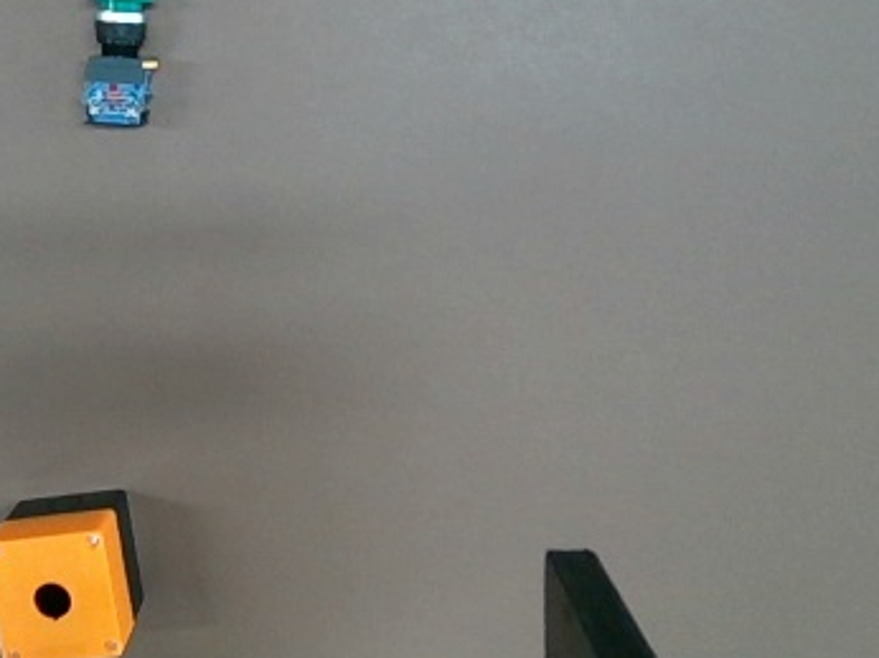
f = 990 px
> How far is the orange box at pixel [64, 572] from the end of the gripper fingers? (in cm) No need to be exact.
Around 45 cm, I'd say.
